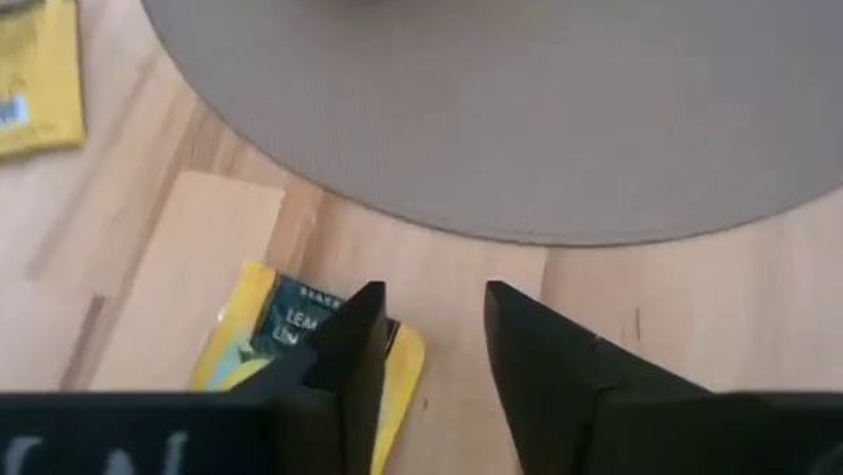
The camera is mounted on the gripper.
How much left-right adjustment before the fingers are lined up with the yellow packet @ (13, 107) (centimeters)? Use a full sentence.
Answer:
Compared with the fingertips, the yellow packet @ (13, 107) sits off to the side by 15.7 cm left.
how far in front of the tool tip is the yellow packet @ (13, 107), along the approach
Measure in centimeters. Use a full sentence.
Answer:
Counting only the direction the gripper points, the yellow packet @ (13, 107) is ahead of the jaw tips by 8.0 cm.
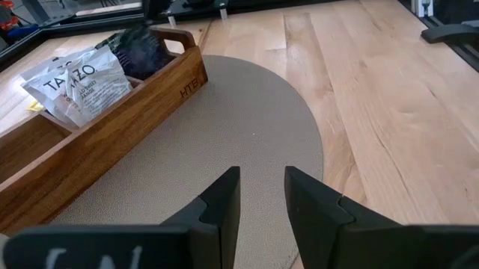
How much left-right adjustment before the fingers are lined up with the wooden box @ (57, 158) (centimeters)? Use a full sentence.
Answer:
Compared with the fingertips, the wooden box @ (57, 158) sits off to the side by 15.7 cm left.
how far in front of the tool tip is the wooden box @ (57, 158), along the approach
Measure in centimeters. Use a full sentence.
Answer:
Counting only the direction the gripper points, the wooden box @ (57, 158) is ahead of the jaw tips by 7.6 cm.
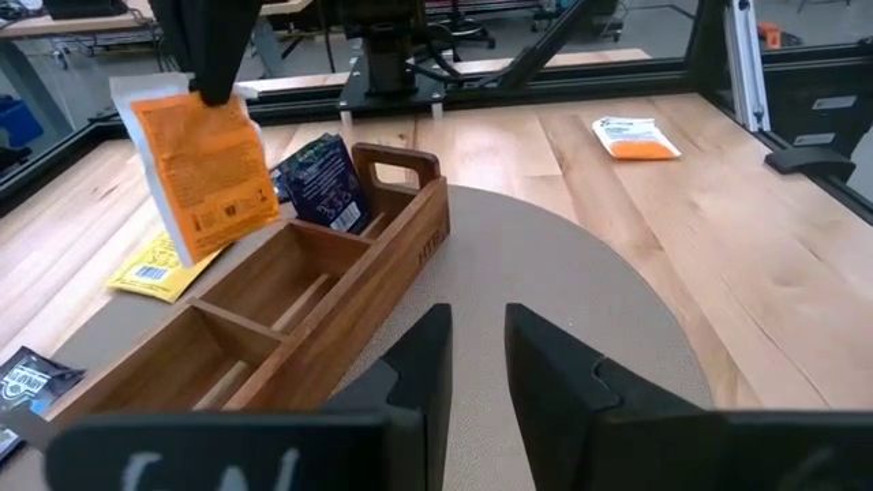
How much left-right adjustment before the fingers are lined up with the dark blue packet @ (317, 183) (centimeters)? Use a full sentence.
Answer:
Compared with the fingertips, the dark blue packet @ (317, 183) sits off to the side by 9.1 cm left.
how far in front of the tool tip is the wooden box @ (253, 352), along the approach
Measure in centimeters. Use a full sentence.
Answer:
Counting only the direction the gripper points, the wooden box @ (253, 352) is ahead of the jaw tips by 10.1 cm.
